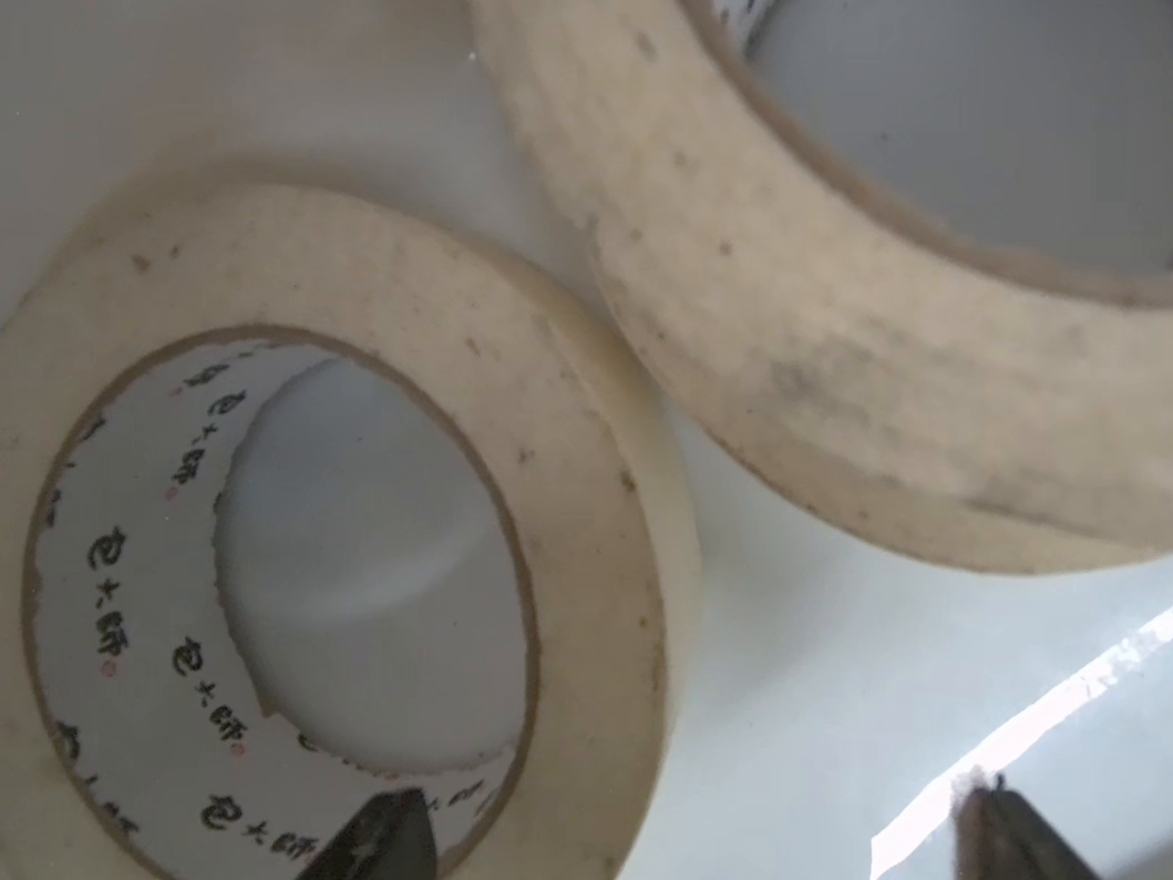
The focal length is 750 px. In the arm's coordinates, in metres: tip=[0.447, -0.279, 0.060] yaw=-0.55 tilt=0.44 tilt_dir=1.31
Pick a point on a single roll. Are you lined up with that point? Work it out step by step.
Single roll: pixel (17, 549)
Spot straight below the gripper: (724, 685)
Error right in the picture ≈ -0.100 m
Error up in the picture ≈ 0.030 m
Picture right, in the arm's axes = (cos(yaw), sin(yaw)) = (cos(-0.55), sin(-0.55)) = (0.853, -0.523)
Picture up, in the arm's axes = (-sin(yaw), cos(yaw)) = (0.523, 0.853)
Move = error right × picture right + error up × picture up = -0.100 × (0.853, -0.523) + 0.030 × (0.523, 0.853) = (-0.070, 0.078) m
Target = tip + move = (0.447, -0.279) + (-0.070, 0.078) = (0.377, -0.201) m
Distance to move = √((-0.070)² + 0.078²) = 0.105 m
Lined up (within 0.02 m)? 0.105 ≥ 0.02, so no
